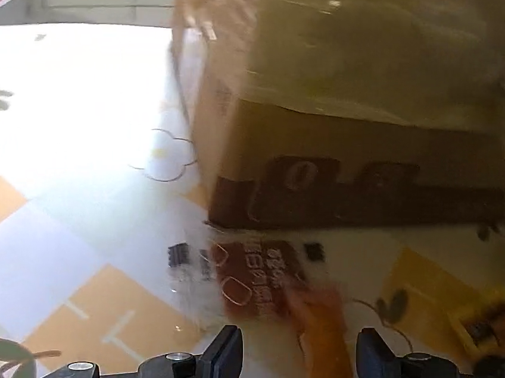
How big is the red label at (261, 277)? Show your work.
Physical size ≈ 3.8 cm
Opposite edges: (220, 285), (302, 270)
Size in the image = √((302 − 220)² + (285 − 270)²) = 83 px
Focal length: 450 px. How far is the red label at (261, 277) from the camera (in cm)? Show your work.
Distance from the camera = focal length × physical size ÷ size in the image = 450 × 3.8 ÷ 83 = 20.6 cm
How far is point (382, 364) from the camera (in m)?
0.106
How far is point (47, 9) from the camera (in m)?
1.071
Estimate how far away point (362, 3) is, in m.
0.120
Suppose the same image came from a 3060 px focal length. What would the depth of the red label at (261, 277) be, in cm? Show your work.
Distance from the camera = focal length × physical size ÷ size in the image = 3060 × 3.8 ÷ 83 = 140.1 cm
